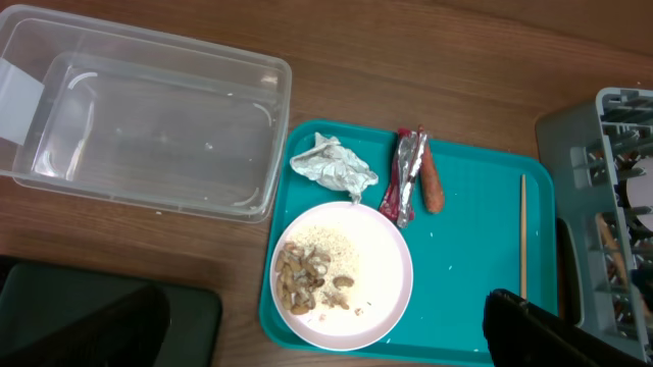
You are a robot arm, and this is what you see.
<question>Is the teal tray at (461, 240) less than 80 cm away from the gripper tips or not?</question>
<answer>yes</answer>
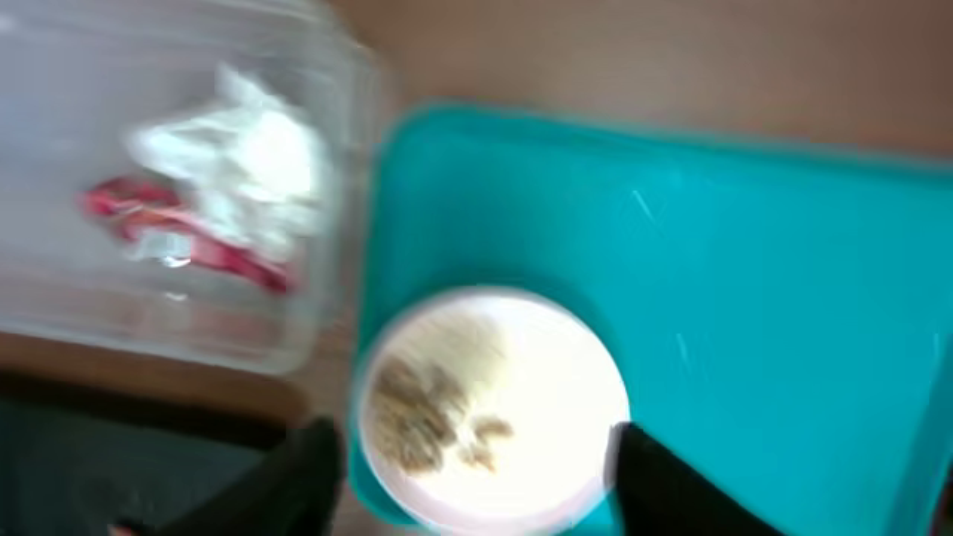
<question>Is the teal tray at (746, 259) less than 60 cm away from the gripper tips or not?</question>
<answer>yes</answer>
